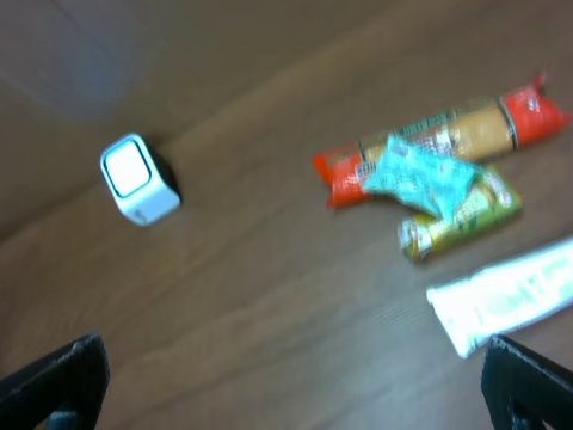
- is the spot at (306,326) more distant from the lens than the spot at (478,311)
(Y/N)
- Y
- How far is the spot at (478,311) to the spot at (377,238)? Reply in plain English.
- They're about 6.0 in apart.
- So is the spot at (127,25) further from the camera than 50 in, would you say? (Y/N)
- N
- depth from camera for the spot at (501,49)
Reply in plain English.
- I'd estimate 21.2 in.
- Depth of the spot at (214,111) from the viewer? Reply in plain English.
- 28.4 in or so.
- How far is it from the spot at (127,25) over to the spot at (501,49)? Reply in plain English.
- 21.1 in
- depth of the spot at (377,238)
Reply in plain English.
- 19.9 in from the camera.
